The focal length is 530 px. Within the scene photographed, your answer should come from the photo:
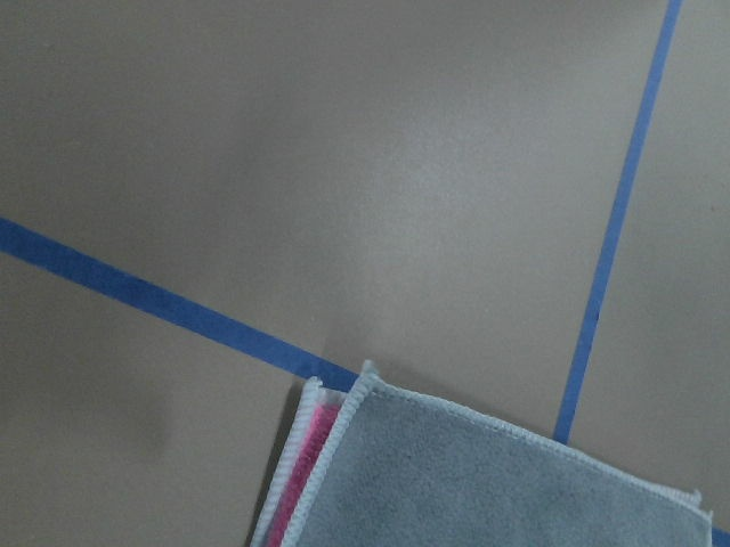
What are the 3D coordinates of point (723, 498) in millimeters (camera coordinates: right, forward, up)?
(210, 307, -130)

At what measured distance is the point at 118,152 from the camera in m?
0.19

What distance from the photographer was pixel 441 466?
22.9 centimetres

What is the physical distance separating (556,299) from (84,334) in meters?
0.21

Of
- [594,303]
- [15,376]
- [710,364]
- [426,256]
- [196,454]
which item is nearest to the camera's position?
[15,376]

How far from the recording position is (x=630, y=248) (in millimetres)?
293

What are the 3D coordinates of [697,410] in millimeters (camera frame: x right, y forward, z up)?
(192, 304, -78)

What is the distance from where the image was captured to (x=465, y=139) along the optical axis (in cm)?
25.3

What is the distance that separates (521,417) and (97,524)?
181 mm

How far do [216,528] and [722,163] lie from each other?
0.35 meters

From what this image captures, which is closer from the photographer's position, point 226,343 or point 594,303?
point 226,343

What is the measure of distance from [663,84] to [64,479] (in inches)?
14.31

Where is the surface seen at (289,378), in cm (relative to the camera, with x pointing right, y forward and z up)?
(-3.0, 20.7, -4.0)

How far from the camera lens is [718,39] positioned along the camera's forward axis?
0.35 meters

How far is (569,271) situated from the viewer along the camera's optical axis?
0.27 meters

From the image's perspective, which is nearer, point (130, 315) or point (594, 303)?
point (130, 315)

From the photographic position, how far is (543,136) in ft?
0.90

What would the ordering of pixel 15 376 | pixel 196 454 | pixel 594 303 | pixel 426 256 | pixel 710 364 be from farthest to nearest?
pixel 710 364, pixel 594 303, pixel 426 256, pixel 196 454, pixel 15 376

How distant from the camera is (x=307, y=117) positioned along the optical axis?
0.722ft

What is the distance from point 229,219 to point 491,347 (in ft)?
0.43

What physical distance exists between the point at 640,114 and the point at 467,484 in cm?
23.1

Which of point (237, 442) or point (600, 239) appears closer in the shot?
point (237, 442)

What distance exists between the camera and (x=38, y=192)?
0.582 feet
